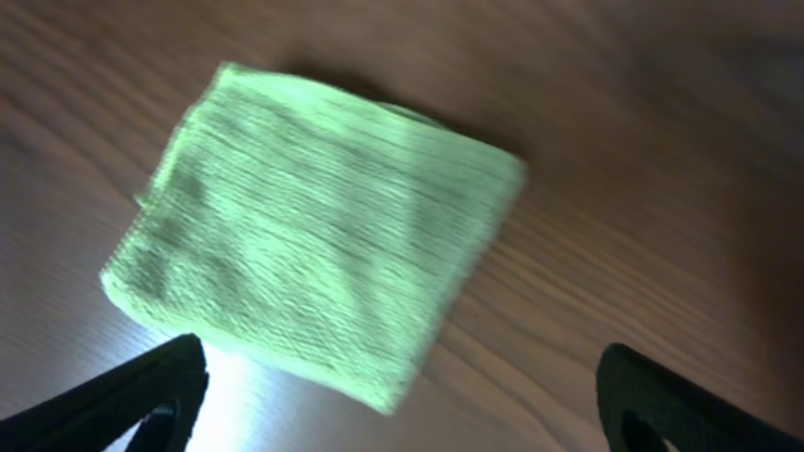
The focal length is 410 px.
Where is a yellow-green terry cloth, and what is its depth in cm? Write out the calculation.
Location: (310, 232)
Opposite edges: (257, 356), (366, 99)
Size in the image = √((366 - 257)² + (356 - 99)²) = 279 px
Physical size ≈ 12.8 cm
Distance = focal length × physical size / size in the image = 410 × 12.8 / 279 = 18.8 cm
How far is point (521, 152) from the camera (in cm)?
22.5
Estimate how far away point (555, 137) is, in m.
0.23
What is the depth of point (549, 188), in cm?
22.7
